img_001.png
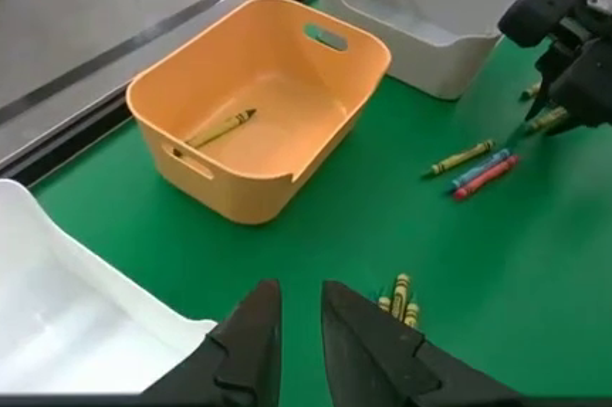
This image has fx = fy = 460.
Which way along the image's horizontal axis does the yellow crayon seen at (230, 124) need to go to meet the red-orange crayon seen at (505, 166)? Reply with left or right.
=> right
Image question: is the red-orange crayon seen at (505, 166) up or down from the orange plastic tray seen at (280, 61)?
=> down
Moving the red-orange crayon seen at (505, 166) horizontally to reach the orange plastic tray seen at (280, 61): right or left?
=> left
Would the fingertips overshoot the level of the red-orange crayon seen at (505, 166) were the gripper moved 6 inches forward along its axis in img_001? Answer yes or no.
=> no
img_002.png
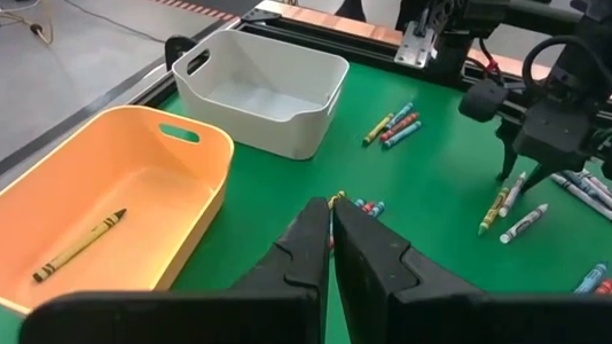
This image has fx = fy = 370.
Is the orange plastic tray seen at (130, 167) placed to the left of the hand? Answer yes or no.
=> yes
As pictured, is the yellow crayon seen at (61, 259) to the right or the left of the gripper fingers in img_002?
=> left
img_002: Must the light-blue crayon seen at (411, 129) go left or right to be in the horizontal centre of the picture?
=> left
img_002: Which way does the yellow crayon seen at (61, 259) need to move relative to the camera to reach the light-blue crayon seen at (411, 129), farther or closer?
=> farther
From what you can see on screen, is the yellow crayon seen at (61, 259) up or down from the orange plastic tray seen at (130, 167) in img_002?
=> down
